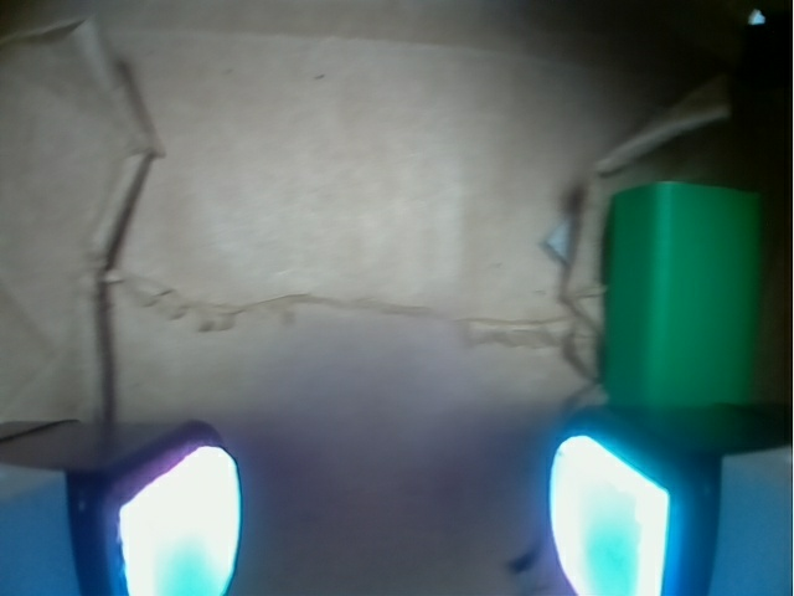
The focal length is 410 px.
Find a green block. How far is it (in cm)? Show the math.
Position in the image: (682, 257)
Opposite edges: (606, 293), (758, 294)
Size in the image = √((758 - 606)² + (294 - 293)²) = 152 px
Actual size ≈ 3.2 cm
Distance from the camera = focal length · actual size / size in the image = 410 · 3.2 / 152 = 8.6 cm
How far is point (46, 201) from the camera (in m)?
0.085
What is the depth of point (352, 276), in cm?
9.2
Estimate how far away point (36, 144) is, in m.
0.085
